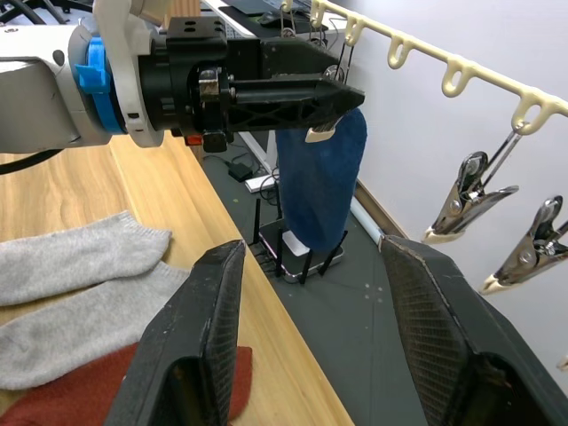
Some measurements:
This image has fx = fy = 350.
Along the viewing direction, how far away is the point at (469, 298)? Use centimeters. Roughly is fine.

7 cm

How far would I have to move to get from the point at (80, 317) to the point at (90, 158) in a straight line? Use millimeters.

259 mm

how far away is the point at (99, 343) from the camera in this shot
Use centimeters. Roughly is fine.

29 cm

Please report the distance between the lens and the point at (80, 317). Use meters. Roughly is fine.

0.31 m

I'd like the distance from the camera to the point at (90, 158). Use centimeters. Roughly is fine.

48 cm

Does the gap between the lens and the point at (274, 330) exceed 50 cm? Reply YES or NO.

NO

